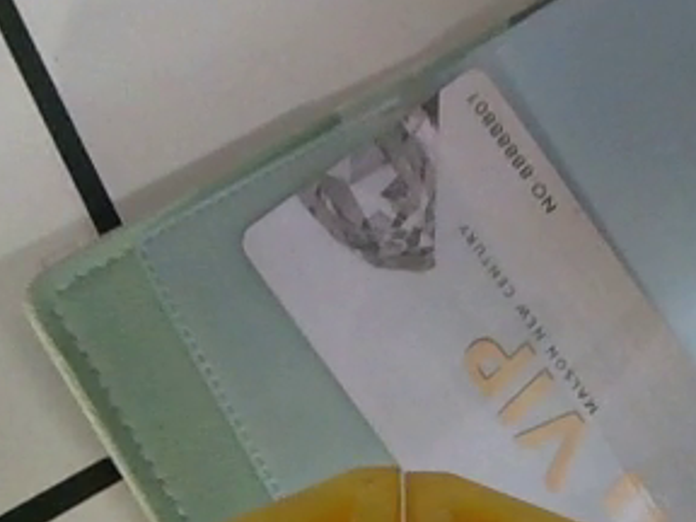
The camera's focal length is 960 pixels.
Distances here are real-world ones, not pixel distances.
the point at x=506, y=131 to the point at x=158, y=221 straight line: 62 millimeters
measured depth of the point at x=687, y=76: 179 millimeters
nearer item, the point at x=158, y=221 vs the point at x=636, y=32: the point at x=158, y=221
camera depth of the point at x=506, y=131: 166 millimeters
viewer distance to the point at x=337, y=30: 168 millimeters
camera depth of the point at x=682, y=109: 178 millimeters
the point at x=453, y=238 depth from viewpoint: 159 millimeters
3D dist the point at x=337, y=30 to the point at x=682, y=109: 68 millimeters
